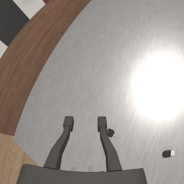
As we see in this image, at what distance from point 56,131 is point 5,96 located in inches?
13.14

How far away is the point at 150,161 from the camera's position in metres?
0.234

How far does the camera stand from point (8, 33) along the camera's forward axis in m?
1.287

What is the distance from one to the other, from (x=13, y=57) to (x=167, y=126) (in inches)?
26.63

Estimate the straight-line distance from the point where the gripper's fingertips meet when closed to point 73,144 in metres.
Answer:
0.230

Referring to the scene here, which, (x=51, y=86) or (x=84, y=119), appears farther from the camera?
(x=51, y=86)

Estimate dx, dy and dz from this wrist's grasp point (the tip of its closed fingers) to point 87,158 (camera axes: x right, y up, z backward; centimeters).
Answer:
(-0.4, -15.9, -14.8)

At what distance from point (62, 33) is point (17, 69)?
1.304 ft

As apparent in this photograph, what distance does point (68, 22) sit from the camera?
70.6 cm

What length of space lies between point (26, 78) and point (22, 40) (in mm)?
201

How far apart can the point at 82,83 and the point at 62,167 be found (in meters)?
0.304

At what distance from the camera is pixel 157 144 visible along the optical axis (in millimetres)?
246

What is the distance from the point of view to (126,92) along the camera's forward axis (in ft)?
1.108

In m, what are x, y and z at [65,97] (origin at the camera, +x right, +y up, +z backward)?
(-0.099, -0.021, -0.416)

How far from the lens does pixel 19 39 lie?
45.0 centimetres

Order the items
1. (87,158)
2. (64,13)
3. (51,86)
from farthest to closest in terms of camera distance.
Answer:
(64,13)
(51,86)
(87,158)

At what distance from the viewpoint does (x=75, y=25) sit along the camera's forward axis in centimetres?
61.9

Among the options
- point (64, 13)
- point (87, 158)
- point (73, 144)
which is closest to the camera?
point (87, 158)

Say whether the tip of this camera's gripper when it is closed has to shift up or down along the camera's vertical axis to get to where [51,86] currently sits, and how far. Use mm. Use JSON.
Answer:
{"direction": "up", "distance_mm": 63}

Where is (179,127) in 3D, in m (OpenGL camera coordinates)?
(0.242, -0.098, -0.237)

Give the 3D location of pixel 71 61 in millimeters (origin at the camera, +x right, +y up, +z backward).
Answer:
(-89, 134, -483)

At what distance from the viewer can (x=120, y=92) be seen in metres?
0.346

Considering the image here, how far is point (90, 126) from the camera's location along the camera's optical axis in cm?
33.7

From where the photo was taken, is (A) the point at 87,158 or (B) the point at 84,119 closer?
(A) the point at 87,158

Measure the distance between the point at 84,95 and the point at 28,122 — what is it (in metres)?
0.289
